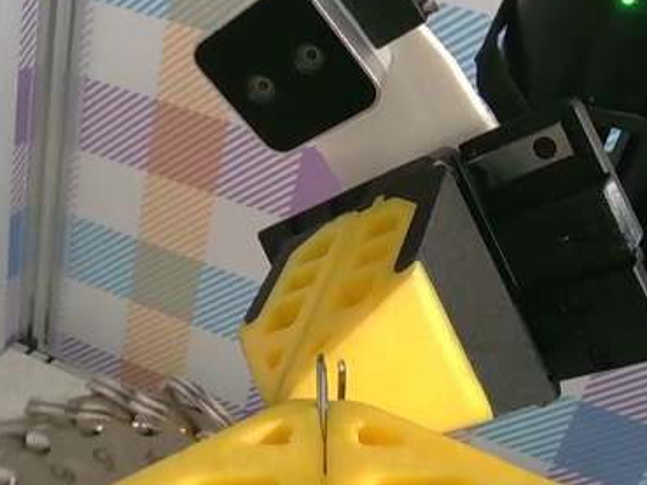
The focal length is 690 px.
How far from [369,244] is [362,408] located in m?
0.07

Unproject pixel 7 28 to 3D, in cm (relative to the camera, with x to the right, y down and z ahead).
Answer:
(-32.0, -21.6, 67.4)

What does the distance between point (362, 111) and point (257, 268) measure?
618 millimetres

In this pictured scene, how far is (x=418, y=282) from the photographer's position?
13.3 centimetres

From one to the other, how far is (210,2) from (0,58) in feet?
0.73

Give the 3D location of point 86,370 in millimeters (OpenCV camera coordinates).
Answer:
(-316, 169, 931)

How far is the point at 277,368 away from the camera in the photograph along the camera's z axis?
0.451 ft

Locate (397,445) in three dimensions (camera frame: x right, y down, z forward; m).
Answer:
(0.008, 0.023, 0.080)

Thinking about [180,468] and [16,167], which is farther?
[16,167]

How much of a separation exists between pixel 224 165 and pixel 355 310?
0.64m

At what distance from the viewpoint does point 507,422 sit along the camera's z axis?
77.1cm

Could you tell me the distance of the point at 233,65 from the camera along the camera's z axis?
0.18 metres

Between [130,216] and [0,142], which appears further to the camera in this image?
[130,216]

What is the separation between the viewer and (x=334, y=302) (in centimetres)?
14.4

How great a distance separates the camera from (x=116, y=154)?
0.79 meters

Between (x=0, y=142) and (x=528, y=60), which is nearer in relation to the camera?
(x=528, y=60)

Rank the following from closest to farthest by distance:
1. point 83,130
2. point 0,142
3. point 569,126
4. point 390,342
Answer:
1. point 390,342
2. point 569,126
3. point 0,142
4. point 83,130

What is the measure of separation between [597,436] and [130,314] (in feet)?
1.84

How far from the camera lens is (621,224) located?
168 millimetres

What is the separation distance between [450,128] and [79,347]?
32.54 inches

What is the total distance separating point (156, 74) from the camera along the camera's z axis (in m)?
0.73

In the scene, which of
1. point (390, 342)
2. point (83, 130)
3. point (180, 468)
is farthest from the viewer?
point (83, 130)

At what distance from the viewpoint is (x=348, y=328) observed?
132 millimetres
